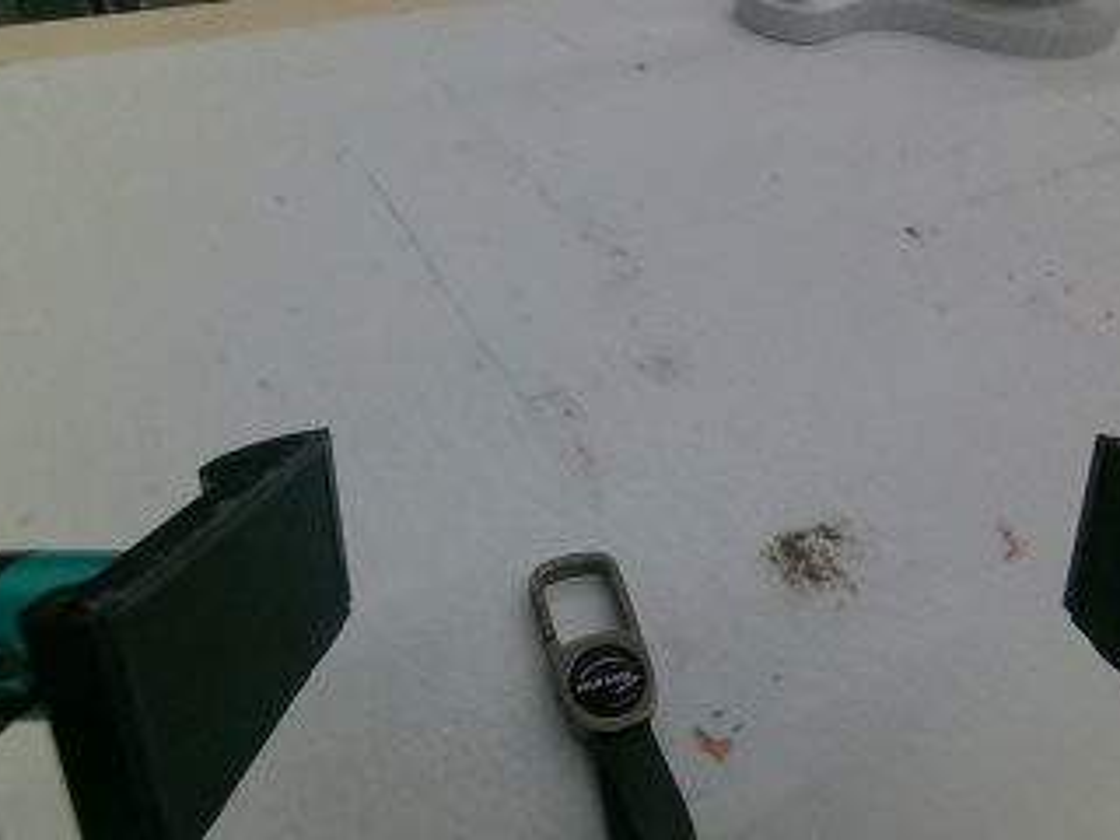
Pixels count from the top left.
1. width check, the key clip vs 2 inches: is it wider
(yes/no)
no
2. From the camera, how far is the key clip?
6.3 inches
